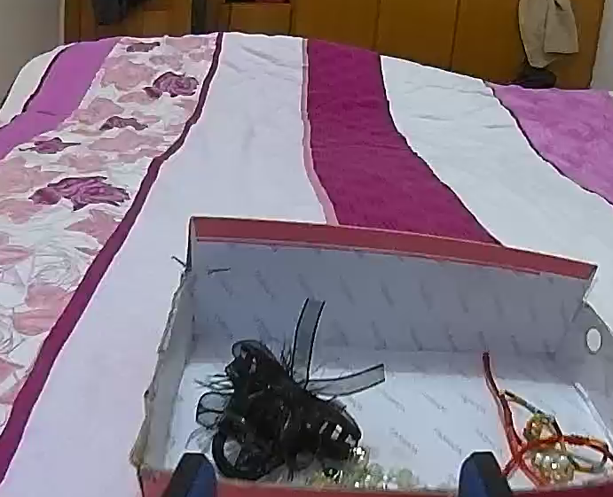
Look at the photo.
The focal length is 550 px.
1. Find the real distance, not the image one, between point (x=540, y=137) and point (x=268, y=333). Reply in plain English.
About 91.9 cm, straight-line.
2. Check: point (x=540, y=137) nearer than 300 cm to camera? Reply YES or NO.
YES
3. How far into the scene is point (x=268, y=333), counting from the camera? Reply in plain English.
Approximately 35.7 cm.
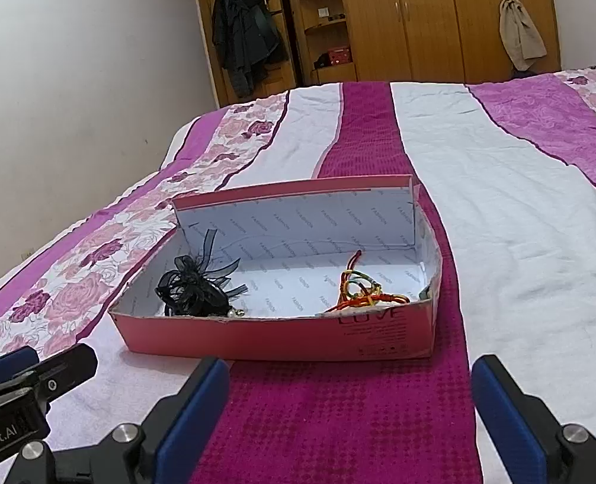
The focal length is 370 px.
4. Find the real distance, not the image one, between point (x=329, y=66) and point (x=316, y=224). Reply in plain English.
About 264.6 cm, straight-line.
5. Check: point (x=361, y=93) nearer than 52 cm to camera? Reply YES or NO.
NO
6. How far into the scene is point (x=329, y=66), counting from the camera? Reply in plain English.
Approximately 263.9 cm.
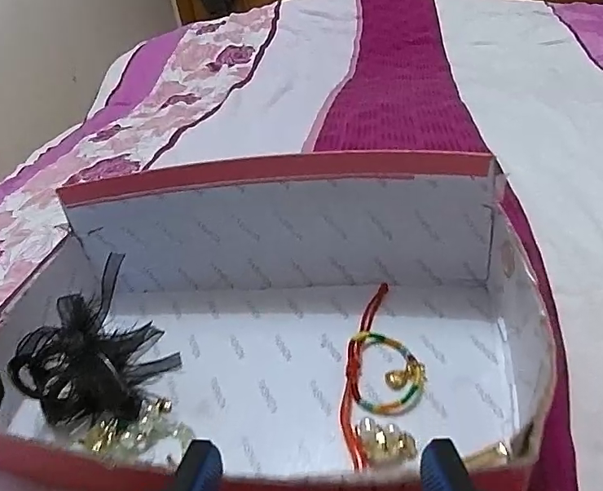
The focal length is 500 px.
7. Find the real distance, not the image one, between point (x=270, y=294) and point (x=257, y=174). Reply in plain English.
About 7.6 cm, straight-line.
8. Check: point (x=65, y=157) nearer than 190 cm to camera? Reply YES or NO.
YES
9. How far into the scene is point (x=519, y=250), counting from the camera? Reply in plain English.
Approximately 21.4 cm.
